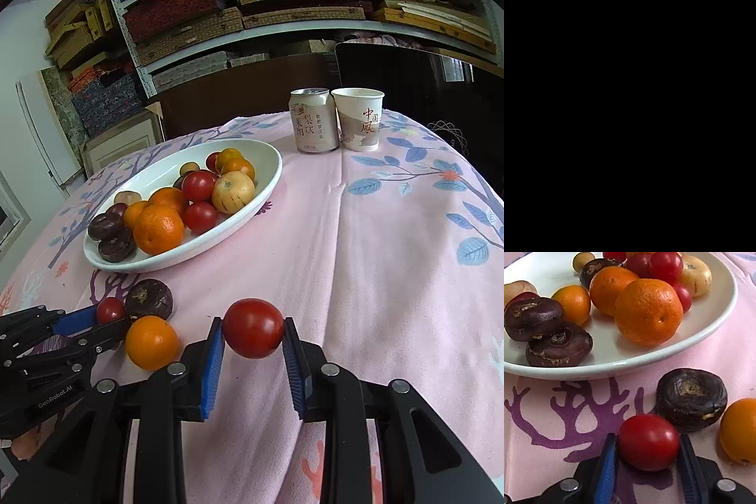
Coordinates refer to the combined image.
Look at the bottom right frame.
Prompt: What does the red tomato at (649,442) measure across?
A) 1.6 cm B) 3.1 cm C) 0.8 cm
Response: B

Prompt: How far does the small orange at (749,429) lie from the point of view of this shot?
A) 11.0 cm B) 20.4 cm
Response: A

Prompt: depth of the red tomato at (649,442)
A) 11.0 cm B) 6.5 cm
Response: A

